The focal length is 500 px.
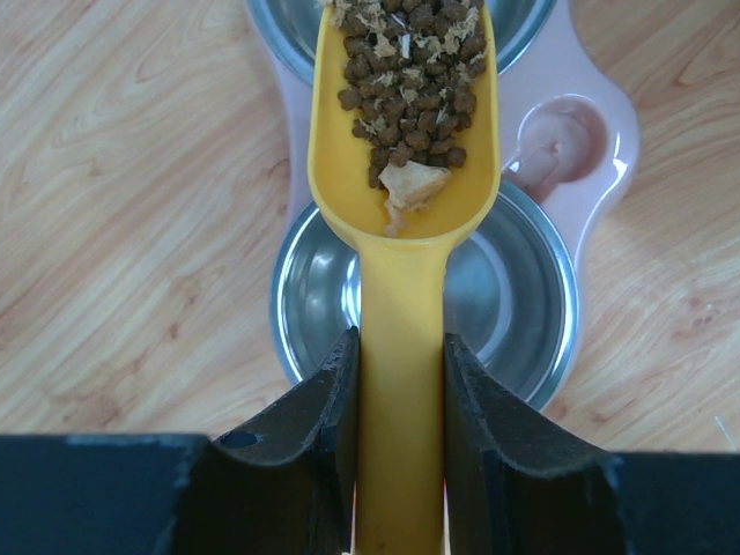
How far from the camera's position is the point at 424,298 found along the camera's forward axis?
0.131 meters

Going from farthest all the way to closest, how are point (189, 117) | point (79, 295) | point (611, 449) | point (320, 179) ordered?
point (79, 295) > point (189, 117) > point (611, 449) > point (320, 179)

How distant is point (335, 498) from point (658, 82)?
251 millimetres

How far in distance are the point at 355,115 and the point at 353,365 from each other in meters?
0.102

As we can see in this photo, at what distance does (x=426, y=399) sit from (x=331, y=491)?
5.6 centimetres

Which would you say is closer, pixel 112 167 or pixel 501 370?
pixel 501 370

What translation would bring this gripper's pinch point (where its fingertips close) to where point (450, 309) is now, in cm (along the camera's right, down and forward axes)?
(3.1, -0.3, 10.5)

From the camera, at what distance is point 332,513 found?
0.072 m

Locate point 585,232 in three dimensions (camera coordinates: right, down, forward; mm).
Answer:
(89, -18, 201)

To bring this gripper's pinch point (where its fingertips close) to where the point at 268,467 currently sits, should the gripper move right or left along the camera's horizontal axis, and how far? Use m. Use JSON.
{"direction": "left", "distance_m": 0.019}

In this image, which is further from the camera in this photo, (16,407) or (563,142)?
(16,407)

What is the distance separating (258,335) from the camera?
28.6 centimetres

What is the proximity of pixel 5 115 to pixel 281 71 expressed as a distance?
187mm

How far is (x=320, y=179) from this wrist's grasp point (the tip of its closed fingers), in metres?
0.056

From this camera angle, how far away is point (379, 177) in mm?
179

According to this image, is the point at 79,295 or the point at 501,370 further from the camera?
the point at 79,295

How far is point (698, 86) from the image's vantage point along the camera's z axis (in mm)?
230

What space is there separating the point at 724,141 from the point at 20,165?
0.379 meters

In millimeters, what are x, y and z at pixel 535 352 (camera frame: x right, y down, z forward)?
(75, 34, 220)

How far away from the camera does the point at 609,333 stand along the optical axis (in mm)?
251

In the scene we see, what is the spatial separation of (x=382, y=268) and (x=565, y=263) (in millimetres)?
103

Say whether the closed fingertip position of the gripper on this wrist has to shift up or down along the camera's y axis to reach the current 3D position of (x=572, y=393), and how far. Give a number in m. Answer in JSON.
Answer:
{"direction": "down", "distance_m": 0.043}

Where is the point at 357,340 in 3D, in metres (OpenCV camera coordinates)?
(-0.003, 0.016, 0.131)

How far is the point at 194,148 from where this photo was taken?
28.0 cm

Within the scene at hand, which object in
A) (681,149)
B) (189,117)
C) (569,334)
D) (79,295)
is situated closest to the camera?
(569,334)

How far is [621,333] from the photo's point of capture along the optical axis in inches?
9.83

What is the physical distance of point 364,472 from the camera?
117 mm
